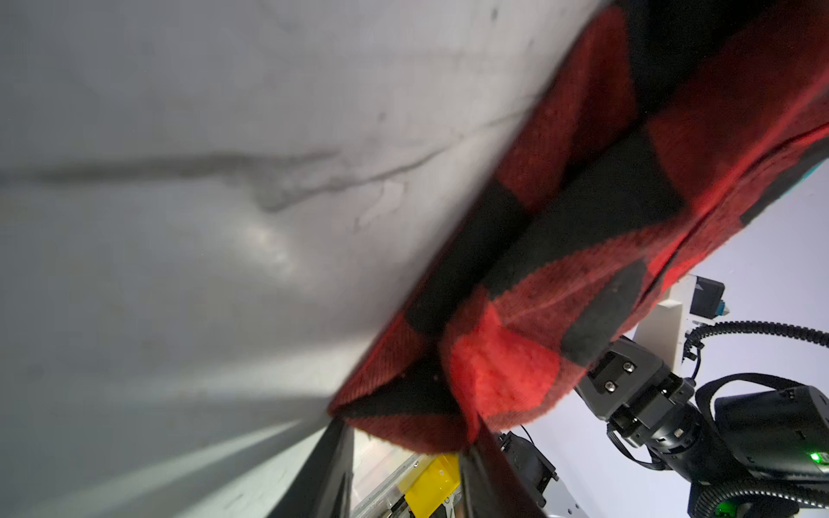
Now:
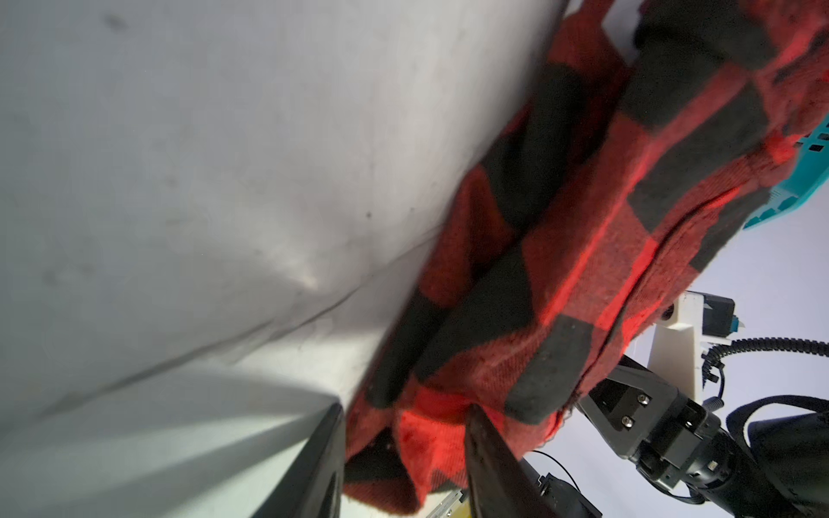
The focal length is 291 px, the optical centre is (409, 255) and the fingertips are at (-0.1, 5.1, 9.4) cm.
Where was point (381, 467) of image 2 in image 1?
[415, 405]
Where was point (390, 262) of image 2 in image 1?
[482, 125]
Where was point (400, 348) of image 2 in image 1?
[465, 256]
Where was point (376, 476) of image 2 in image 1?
[409, 415]
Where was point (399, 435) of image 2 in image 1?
[450, 363]
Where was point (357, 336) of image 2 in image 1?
[419, 229]
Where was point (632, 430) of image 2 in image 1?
[614, 394]
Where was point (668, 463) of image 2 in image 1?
[640, 423]
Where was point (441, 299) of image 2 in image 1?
[526, 196]
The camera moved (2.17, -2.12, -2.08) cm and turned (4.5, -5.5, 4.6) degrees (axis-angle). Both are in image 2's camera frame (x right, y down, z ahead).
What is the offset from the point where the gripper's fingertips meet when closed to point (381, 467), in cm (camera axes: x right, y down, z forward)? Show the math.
In image 1: (415, 405)
Lens distortion: small
Without the rotation = (415, 405) rotated by (-4.5, 5.5, -4.6) degrees = (458, 435)
Shift in x = 458 - 381 = 77 px
Pixels from centre = 458 - 409 = 49 px
Depth = (focal length · move right - pixels from centre · move ahead) / shift = (291 · 2.17 - 49 · (-2.08)) / 77 = (631.47 - (-101.92)) / 77 = 733.39 / 77 = 9.5 cm
Right of the camera ≈ -0.9 cm
Down from the camera ≈ 6.5 cm
From the fingertips = (right, down, depth) - fingertips = (-0.9, 6.5, 9.5) - (-0.1, 5.1, 9.4) = (-0.8, 1.4, 0.1) cm
Would the fingertips close on that exact spot? maybe
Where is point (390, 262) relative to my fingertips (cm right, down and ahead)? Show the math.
In image 1: (482, 125)
Lens distortion: small
Without the rotation = (482, 125) rotated by (-4.5, 5.5, -4.6) degrees = (500, 142)
Shift in y = 142 - 262 = -120 px
Pixels from centre = 142 - 255 = -113 px
Depth = (focal length · move down - pixels from centre · move ahead) / shift = (291 · (-2.12) - (-113) · (-2.08)) / (-120) = (-616.92 - 235.04) / (-120) = -851.96 / (-120) = 7.1 cm
Right of the camera = (x - centre x) · depth / focal length = (390 - 409) · 7.1 / 291 = -0.5 cm
Down from the camera = (y - centre y) · depth / focal length = (262 - 255) · 7.1 / 291 = 0.2 cm
From the fingertips = (right, down, depth) - fingertips = (-0.5, 0.2, 7.1) - (-0.1, 5.1, 9.4) = (-0.4, -4.9, -2.3) cm
Would the fingertips close on that exact spot? no
